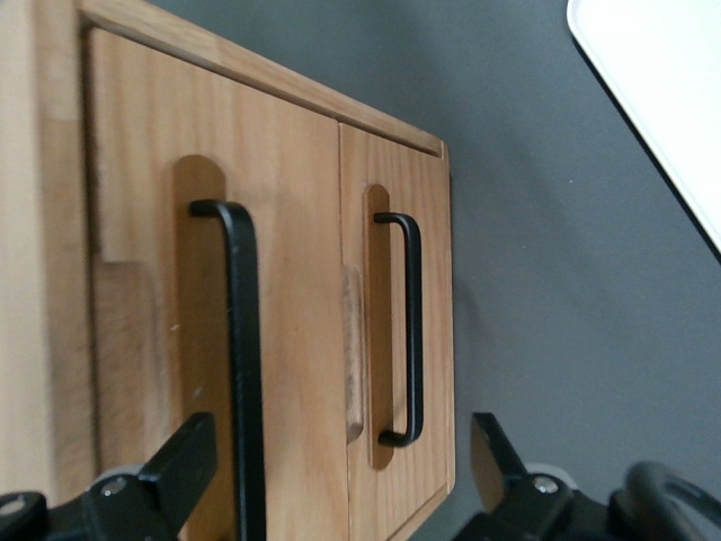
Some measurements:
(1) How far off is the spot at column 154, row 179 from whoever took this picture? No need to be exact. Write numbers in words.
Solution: seventeen centimetres
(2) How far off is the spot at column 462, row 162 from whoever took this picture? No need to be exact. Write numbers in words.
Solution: forty centimetres
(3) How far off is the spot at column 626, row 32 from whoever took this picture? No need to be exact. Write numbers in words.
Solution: thirty-one centimetres
